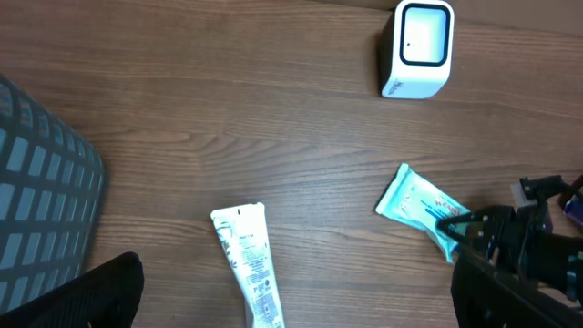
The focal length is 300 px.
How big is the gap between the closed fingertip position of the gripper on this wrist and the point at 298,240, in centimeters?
32.7

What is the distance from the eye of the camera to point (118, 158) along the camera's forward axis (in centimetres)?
41.3

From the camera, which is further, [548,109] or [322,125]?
[548,109]

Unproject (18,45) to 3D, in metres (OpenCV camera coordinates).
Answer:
(-0.407, -0.177, 0.434)

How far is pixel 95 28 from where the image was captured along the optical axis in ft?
1.480

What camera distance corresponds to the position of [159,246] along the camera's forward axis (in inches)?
15.52

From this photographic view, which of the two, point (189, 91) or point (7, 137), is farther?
point (189, 91)

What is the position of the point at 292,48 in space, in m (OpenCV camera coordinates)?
(-0.001, -0.187, 0.477)

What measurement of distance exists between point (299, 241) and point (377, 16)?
1.306 feet

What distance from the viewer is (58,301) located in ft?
0.208

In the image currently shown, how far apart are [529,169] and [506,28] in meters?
0.258

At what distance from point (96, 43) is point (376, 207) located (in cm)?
49.0

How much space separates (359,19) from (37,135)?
0.471 metres

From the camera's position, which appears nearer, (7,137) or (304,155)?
(7,137)

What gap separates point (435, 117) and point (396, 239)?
206mm

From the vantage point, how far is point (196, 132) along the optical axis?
432 mm

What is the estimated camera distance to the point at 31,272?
253mm

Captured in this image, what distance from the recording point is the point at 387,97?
472 mm

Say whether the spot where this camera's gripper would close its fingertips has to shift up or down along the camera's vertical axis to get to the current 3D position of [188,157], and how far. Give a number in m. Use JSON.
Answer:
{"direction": "up", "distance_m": 0.045}

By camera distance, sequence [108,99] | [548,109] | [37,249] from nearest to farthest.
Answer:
[37,249] < [108,99] < [548,109]

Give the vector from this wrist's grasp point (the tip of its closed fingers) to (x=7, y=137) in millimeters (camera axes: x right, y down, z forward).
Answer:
(-205, -54, 115)

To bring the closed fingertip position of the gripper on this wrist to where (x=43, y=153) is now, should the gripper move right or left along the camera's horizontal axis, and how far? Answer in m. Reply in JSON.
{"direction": "left", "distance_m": 0.214}

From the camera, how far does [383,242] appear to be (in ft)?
1.395

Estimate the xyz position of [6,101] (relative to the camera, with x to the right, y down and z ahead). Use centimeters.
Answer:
(-20.6, -4.5, 21.0)

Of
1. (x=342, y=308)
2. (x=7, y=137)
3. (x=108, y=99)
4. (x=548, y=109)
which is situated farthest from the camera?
(x=548, y=109)

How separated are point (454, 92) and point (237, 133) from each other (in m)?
0.362

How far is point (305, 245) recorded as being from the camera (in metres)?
0.414
